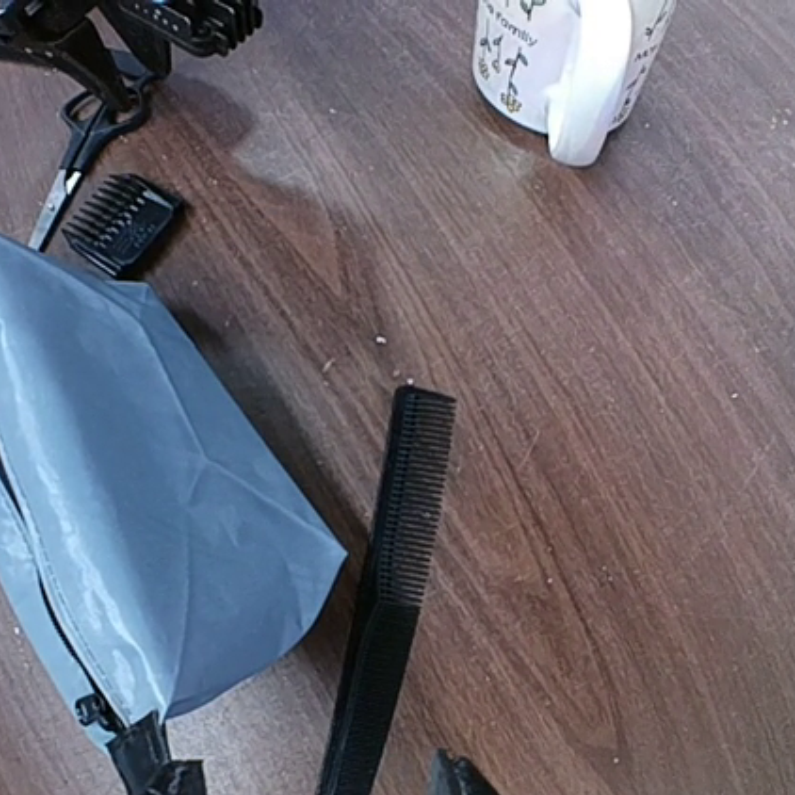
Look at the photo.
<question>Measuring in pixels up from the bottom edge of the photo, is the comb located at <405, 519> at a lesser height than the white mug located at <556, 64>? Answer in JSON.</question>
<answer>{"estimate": "yes"}</answer>
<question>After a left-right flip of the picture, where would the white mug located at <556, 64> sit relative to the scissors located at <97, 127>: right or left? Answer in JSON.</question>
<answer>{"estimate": "left"}</answer>
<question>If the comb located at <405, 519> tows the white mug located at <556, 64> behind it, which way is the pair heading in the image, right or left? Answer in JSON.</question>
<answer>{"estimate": "left"}</answer>
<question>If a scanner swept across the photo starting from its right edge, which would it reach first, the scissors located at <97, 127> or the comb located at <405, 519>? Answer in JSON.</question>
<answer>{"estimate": "the comb"}</answer>
